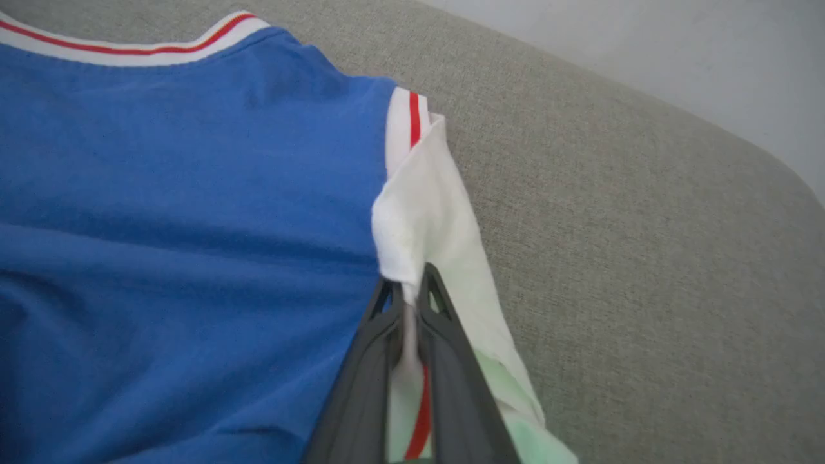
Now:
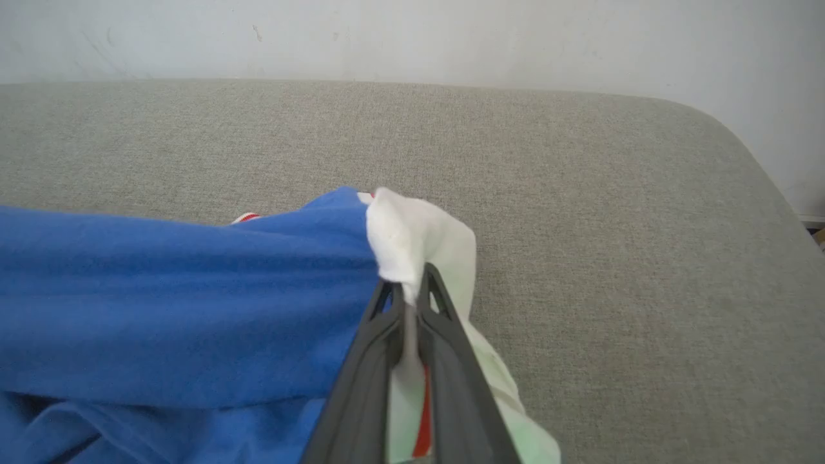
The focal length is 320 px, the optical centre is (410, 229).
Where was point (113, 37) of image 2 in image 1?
out of view
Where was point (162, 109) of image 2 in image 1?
out of view
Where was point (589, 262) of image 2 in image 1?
[683, 357]
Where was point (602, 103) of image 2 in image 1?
[713, 135]
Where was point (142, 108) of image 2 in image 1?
out of view
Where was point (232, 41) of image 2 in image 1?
out of view
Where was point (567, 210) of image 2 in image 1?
[668, 273]
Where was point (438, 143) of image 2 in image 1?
[523, 125]
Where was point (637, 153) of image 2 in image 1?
[747, 216]
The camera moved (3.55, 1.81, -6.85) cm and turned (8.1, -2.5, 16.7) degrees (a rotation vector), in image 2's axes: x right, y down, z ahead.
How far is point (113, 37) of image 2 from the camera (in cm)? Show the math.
Same point in image 1: out of view, so can't triangulate
Estimated depth: about 42.8 cm
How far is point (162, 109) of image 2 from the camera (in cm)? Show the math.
Same point in image 1: out of view, so can't triangulate
Estimated depth: about 29.5 cm
